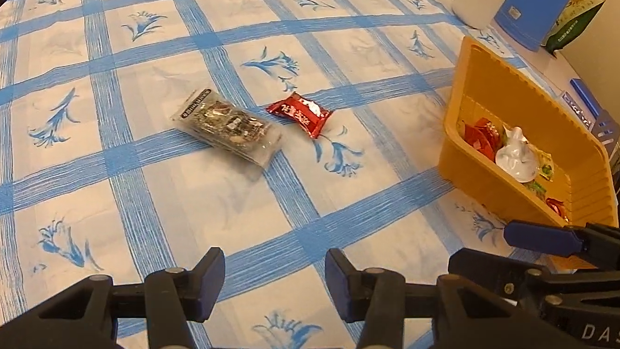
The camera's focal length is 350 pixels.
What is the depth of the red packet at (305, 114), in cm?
31.4
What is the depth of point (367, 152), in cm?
30.4
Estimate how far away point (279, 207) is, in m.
0.259
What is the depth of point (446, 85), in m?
0.394
